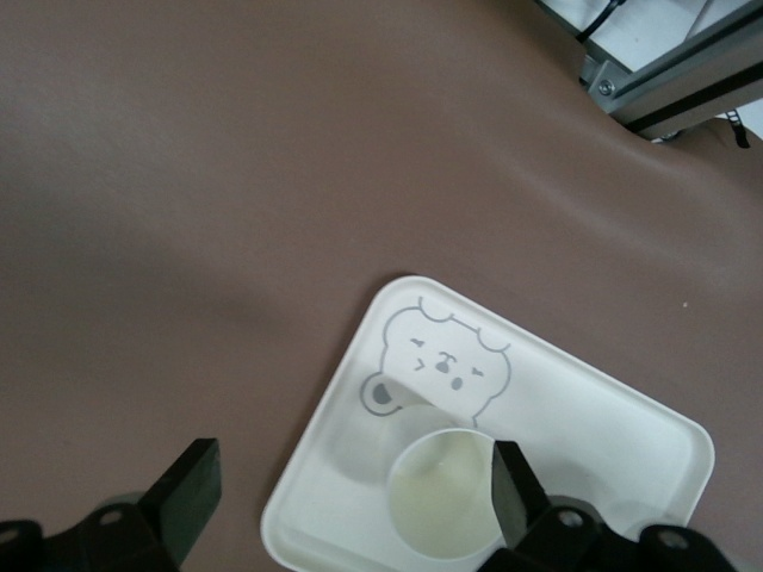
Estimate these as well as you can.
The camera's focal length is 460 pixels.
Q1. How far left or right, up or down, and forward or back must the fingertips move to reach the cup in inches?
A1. Travel 1.9 inches to the right, 3.6 inches down and 6.5 inches forward.

